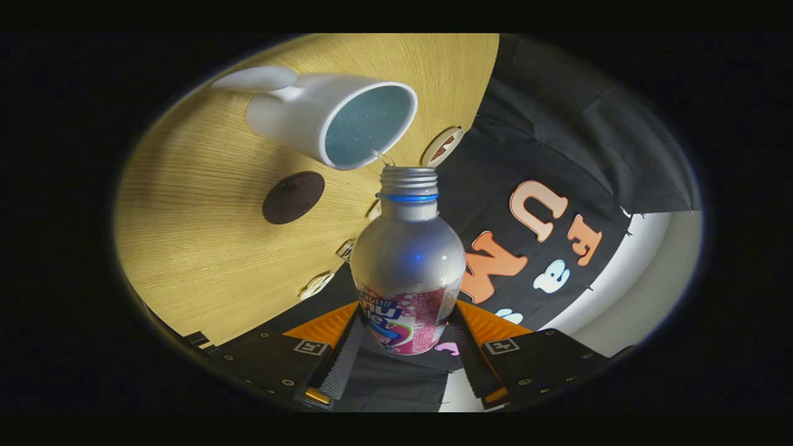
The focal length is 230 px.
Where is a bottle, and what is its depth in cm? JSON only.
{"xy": [407, 266], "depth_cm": 9.5}
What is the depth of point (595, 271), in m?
0.686
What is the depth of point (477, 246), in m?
0.750
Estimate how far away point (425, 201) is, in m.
0.094
